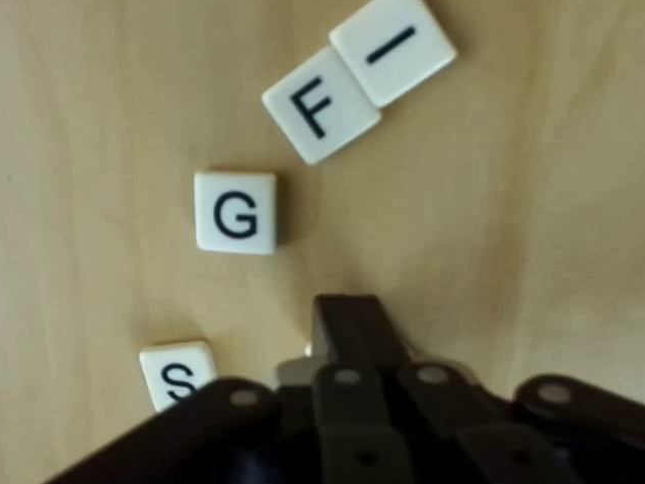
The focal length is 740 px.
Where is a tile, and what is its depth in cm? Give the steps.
Location: (390, 43)
Edges: (351, 71), (432, 16)
Span in the image = √((432 − 351)² + (71 − 16)²) = 98 px
Physical span ≈ 1.8 cm
Depth = focal length × physical span ÷ span in the image = 740 × 1.8 ÷ 98 = 13.6 cm
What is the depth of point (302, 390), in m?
0.133
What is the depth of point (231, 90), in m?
0.163
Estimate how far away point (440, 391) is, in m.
0.123
